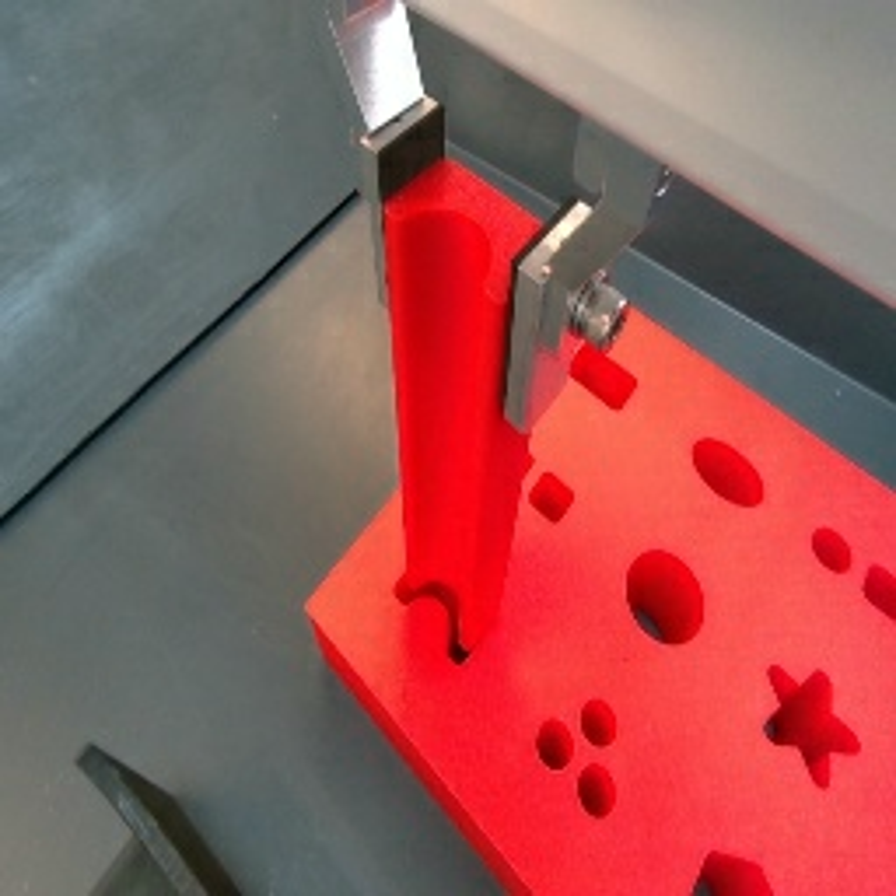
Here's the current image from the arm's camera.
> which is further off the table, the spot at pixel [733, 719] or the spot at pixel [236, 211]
It's the spot at pixel [733, 719].
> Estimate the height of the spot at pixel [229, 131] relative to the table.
It's 54 mm up.
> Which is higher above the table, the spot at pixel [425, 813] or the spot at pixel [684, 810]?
It's the spot at pixel [684, 810].
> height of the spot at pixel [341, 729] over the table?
Its height is 0 mm.
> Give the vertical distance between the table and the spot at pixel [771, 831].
Its height is 50 mm.
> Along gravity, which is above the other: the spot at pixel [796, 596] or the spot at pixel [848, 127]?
The spot at pixel [848, 127] is higher.
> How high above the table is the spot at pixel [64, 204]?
Its height is 66 mm.
